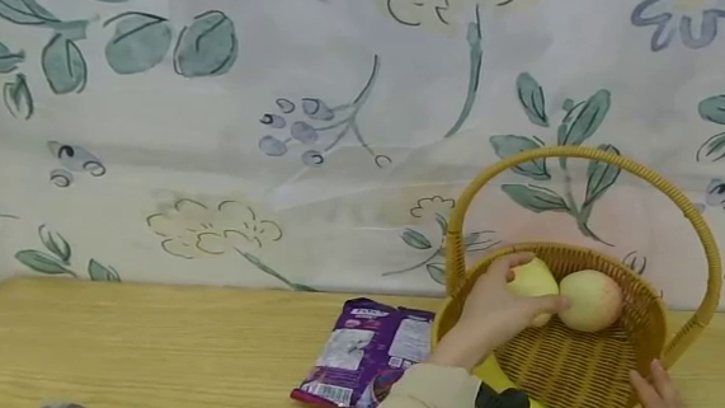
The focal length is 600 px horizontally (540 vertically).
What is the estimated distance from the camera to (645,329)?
581 millimetres

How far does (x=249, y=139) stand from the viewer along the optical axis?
589 millimetres

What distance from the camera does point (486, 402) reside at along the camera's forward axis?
0.43m

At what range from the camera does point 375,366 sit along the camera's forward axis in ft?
1.94

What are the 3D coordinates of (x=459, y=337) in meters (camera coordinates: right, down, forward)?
(0.070, 0.110, 0.440)

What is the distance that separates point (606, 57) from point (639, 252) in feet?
0.84

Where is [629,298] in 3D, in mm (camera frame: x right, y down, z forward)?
(293, 112, 622)

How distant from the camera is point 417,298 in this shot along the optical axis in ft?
2.23

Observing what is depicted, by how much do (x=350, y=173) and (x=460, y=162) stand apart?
0.11m

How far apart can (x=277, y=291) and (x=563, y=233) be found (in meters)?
0.34

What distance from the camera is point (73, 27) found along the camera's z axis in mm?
549

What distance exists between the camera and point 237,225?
664 millimetres

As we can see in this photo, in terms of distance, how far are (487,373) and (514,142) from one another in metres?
0.24

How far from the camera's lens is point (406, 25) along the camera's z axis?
505mm

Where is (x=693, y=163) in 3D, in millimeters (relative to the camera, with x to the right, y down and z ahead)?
(320, -49, 552)

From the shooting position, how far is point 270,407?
1.932ft
